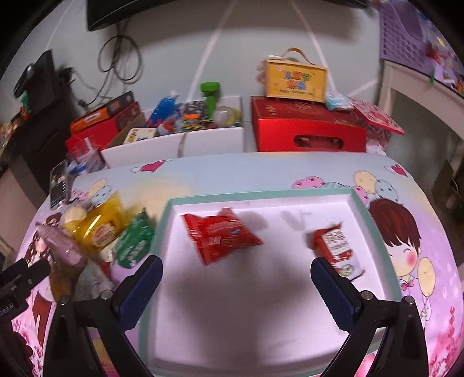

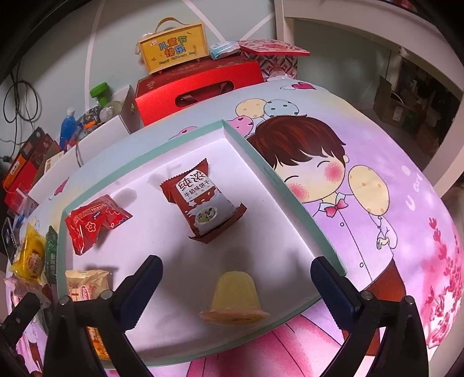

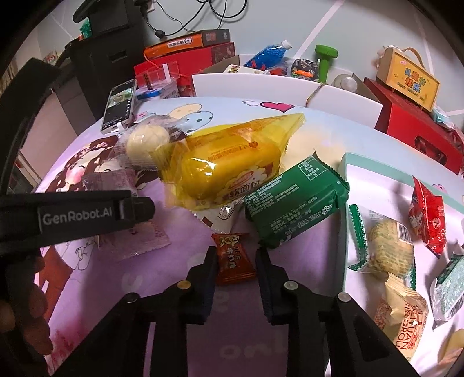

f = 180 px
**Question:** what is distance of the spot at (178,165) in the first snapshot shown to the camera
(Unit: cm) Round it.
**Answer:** Around 36 centimetres

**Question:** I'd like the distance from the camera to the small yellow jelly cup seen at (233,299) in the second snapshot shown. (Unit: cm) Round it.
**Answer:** Around 11 centimetres

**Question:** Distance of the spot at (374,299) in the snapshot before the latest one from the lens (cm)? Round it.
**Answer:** Around 5 centimetres

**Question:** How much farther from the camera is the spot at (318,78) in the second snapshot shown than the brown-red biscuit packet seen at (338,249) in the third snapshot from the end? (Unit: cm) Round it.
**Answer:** 55 centimetres

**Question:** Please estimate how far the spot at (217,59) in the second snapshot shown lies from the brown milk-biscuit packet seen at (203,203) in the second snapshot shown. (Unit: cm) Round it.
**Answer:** Around 51 centimetres

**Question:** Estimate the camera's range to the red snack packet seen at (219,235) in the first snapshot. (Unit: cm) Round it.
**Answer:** Around 19 centimetres

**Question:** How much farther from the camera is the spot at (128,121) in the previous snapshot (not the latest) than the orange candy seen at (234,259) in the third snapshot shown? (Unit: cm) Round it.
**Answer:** 23 centimetres

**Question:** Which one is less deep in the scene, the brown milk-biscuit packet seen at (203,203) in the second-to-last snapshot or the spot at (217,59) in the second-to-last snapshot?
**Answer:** The brown milk-biscuit packet seen at (203,203) in the second-to-last snapshot

